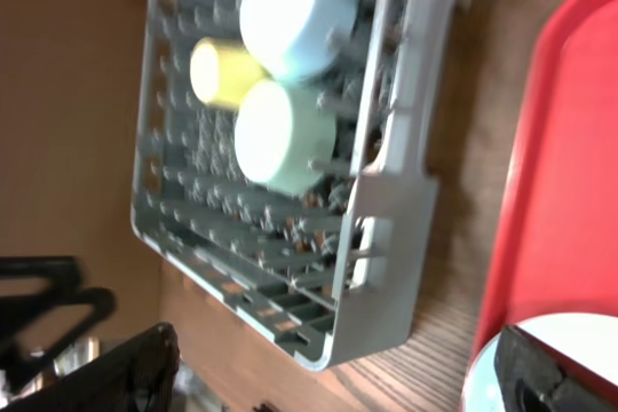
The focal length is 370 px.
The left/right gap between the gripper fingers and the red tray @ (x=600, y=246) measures 0.177 m to the right.
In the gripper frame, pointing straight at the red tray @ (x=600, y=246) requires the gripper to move down.
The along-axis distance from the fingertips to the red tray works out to 0.143 m.
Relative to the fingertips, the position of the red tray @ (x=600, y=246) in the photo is higher.
